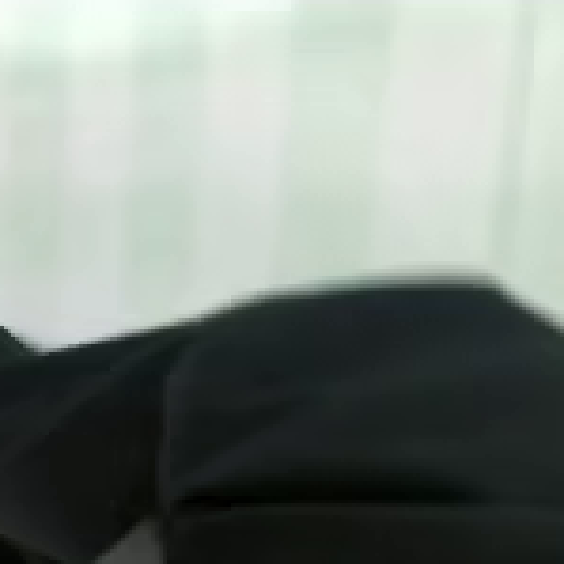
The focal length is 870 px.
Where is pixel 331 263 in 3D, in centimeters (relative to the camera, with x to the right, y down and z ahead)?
(1.7, -0.7, 31.4)

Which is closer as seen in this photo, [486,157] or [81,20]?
[486,157]

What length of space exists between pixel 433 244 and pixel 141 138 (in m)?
0.14

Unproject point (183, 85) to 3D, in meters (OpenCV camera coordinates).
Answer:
(-0.040, -0.079, 0.354)

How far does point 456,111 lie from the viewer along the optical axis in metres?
0.29

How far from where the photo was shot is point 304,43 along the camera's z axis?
31.8 centimetres

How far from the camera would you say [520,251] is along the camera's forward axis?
274 mm

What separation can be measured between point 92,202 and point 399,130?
0.15 m

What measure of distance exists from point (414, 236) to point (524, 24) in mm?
69

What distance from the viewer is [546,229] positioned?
0.27m

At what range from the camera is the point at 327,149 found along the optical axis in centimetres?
31.4

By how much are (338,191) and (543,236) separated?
0.07 metres

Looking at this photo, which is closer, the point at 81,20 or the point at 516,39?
the point at 516,39

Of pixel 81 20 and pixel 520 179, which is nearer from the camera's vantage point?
pixel 520 179

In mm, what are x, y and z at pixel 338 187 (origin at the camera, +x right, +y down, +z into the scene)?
(19, -33, 311)

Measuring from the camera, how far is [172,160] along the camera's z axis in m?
0.36

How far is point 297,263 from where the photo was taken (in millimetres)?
322

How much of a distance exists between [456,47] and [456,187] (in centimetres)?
4.3

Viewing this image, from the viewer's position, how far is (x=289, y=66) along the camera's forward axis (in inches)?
12.68

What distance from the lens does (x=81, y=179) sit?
15.44 inches

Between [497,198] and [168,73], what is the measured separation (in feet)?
0.49
